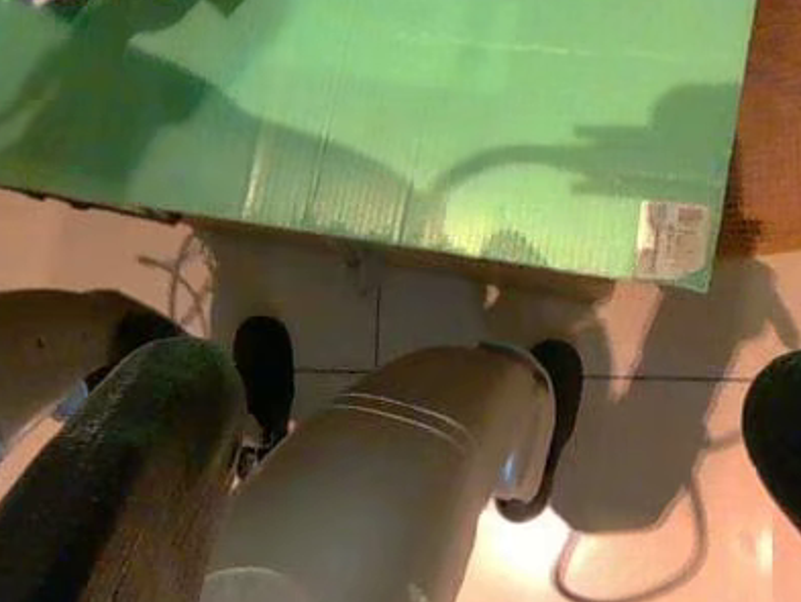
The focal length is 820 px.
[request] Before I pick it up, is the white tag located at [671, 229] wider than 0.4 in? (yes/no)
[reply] Yes.
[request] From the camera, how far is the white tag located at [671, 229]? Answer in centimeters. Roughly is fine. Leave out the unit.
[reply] 31
